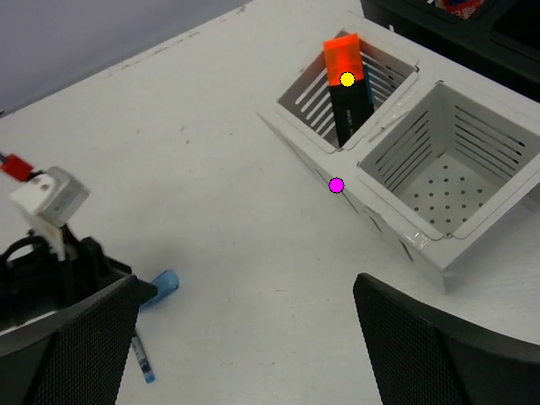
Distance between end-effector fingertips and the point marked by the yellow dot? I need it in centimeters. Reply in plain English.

approx 19.4 centimetres

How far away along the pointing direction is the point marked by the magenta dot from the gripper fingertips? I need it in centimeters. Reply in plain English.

It's 11.7 centimetres.

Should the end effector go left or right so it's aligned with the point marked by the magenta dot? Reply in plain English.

Pretty sure it's right.

